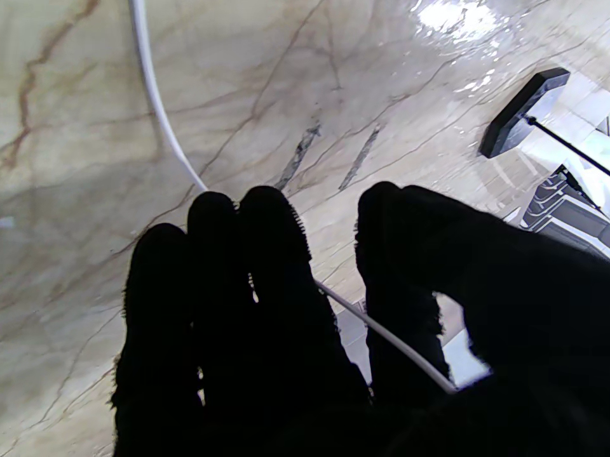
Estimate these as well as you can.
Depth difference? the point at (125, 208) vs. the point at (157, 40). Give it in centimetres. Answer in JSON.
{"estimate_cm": 3.7}
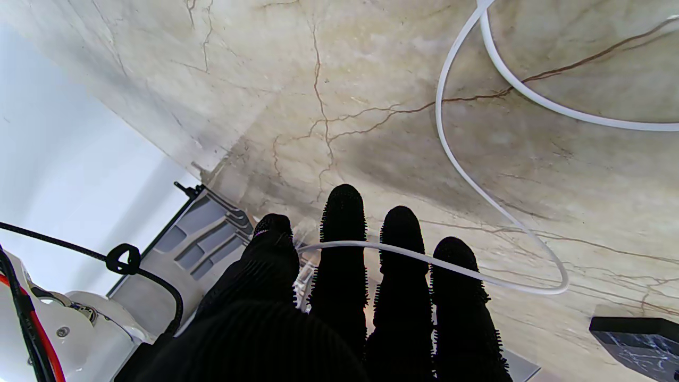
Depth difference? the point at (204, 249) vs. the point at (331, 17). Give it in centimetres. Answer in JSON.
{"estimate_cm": 86.2}
